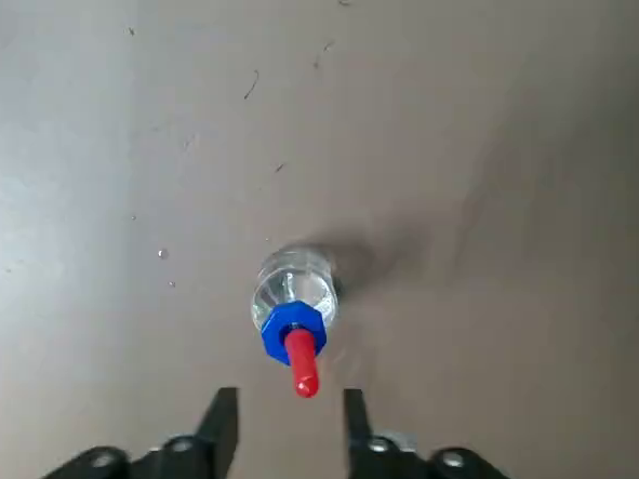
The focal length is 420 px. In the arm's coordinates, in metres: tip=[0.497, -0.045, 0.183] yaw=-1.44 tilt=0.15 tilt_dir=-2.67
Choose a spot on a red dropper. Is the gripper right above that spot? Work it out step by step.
Red dropper: pixel (300, 341)
Spot straight below the gripper: (292, 332)
Error right in the image ~ 0.004 m
Error up in the image ~ -0.003 m
Image right, in the arm's axes = (cos(yaw), sin(yaw)) = (cos(-1.44), sin(-1.44)) = (0.130, -0.991)
Image up, in the arm's axes = (-sin(yaw), cos(yaw)) = (0.991, 0.130)
Move = error right * image right + error up * image up = 0.004 * (0.130, -0.991) + (-0.003) * (0.991, 0.130) = (-0.002, -0.004) m
New position = tip + move = (0.497, -0.045) + (-0.002, -0.004) = (0.495, -0.049) m
Length of the move = sqrt((-0.002)**2 + (-0.004)**2) = 0.004 m
Lined up (within 0.02 m)? 0.004 < 0.02, so yes
